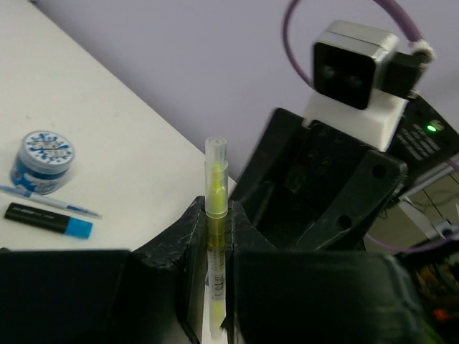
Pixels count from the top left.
Say whether the black marker is less than 50 cm from the pincer tips.

yes

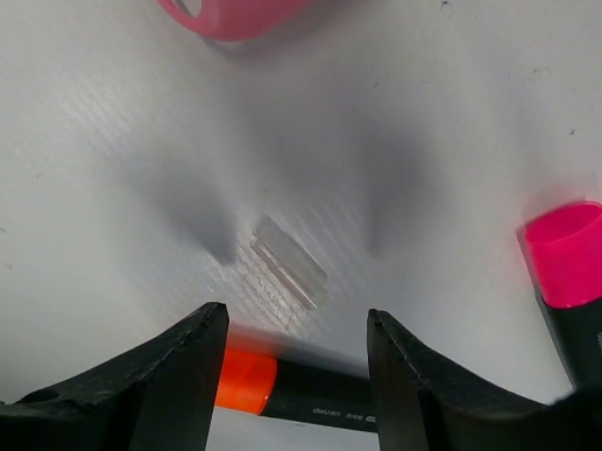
Say whether the pink-ended marker at (569,240) is less than 4 cm from the pincer tips.

no

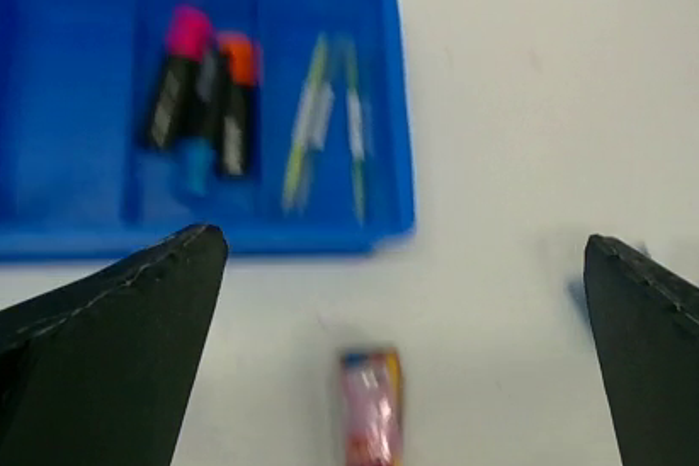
Say whether the bright blue rectangular plastic tray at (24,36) is less than 18 cm from the pincer tips.

no

